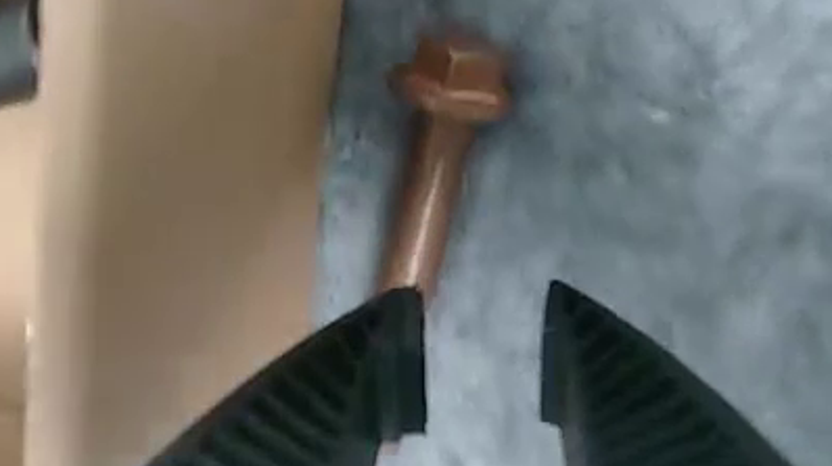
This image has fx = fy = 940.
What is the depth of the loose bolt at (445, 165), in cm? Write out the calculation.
Actual span ≈ 4.1 cm
Edge pixels: (438, 273), (455, 31)
Span in pixels = √((455 - 438)² + (273 - 31)²) = 243 px
Distance from the camera = focal length · actual span / span in pixels = 940 · 4.1 / 243 = 15.9 cm
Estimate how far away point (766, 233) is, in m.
0.148
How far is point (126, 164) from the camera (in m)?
0.105
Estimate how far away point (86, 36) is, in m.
0.094
